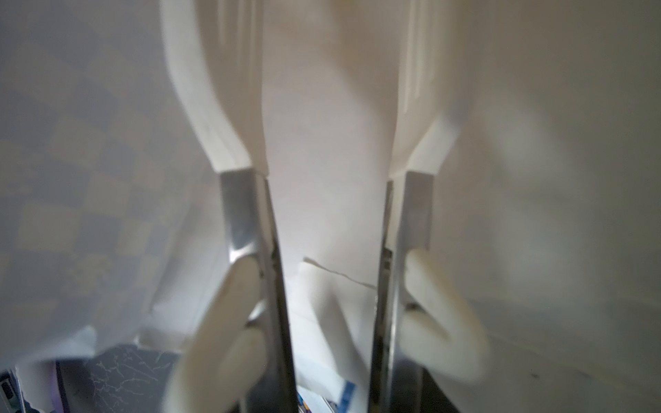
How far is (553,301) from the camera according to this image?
5.60 inches

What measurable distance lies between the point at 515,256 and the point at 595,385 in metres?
0.086

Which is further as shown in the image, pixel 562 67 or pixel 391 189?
pixel 562 67

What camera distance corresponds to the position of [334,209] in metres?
0.177

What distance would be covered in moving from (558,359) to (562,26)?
18.5 centimetres

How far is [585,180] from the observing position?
0.131m

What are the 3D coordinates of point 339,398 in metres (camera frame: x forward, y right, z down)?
(0.200, 0.005, 0.162)

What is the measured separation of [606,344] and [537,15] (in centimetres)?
18.3

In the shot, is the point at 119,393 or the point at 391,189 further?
the point at 119,393

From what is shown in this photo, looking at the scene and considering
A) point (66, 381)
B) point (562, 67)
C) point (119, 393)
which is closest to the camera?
point (562, 67)

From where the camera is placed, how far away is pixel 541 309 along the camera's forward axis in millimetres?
145

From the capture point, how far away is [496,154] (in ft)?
0.466

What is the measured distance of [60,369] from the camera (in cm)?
33.2

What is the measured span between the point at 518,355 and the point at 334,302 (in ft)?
0.417

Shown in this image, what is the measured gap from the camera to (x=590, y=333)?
0.139 metres

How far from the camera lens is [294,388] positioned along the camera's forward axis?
0.211ft

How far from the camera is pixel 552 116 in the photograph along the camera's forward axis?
13.2cm

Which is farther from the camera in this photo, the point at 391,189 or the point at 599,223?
the point at 599,223

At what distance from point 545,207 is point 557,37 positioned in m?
0.089

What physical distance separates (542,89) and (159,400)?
17.97 inches

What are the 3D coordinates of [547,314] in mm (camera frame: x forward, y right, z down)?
(144, 133, 67)

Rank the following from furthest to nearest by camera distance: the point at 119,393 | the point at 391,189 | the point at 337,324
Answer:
the point at 119,393 > the point at 337,324 > the point at 391,189

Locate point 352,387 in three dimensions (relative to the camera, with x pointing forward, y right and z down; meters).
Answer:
(0.195, 0.015, 0.149)
